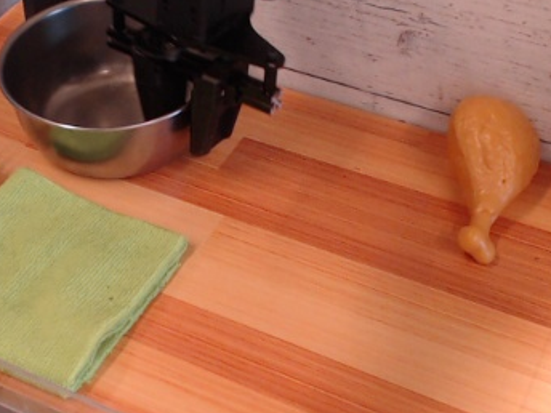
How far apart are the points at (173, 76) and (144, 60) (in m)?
0.03
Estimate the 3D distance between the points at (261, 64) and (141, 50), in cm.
6.7
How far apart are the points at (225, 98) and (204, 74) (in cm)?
1.6
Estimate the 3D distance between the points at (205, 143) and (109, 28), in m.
0.08
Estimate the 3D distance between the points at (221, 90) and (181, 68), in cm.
3.0
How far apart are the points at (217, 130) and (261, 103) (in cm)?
3.1
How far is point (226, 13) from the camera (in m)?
0.47
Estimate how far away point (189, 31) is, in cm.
46.0
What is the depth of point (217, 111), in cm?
47.7
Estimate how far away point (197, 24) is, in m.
0.46
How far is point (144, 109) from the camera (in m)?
0.51
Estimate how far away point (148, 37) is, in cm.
48.7
